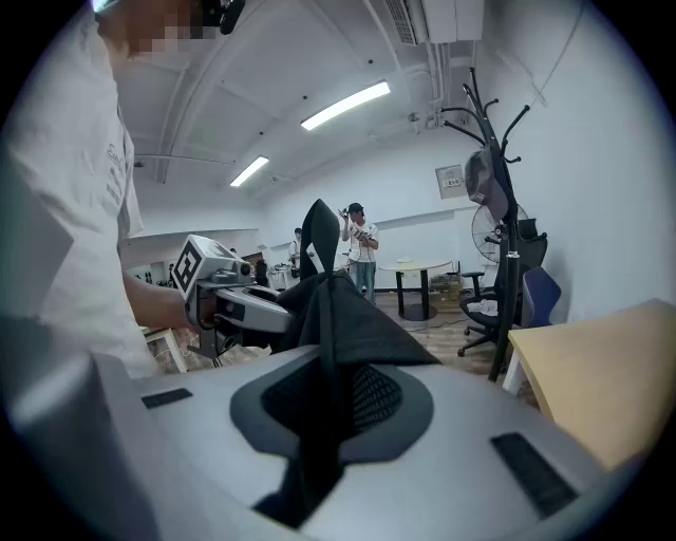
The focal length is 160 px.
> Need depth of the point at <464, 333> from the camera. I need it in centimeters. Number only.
138
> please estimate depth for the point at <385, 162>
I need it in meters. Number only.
2.73
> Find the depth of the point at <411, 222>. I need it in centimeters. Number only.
273
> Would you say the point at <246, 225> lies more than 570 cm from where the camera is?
Nope
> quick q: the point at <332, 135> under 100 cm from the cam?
Nope
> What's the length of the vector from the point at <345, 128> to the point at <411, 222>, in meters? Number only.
2.13
